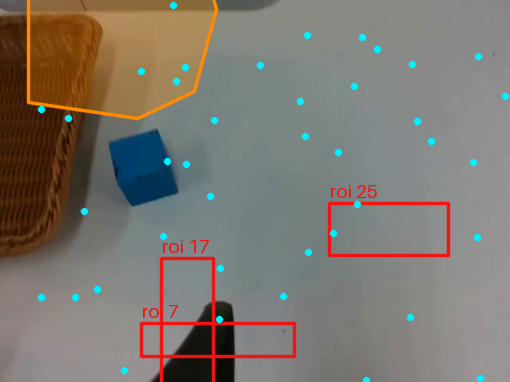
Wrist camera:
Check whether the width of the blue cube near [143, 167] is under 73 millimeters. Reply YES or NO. YES
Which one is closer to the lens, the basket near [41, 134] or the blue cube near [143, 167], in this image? blue cube
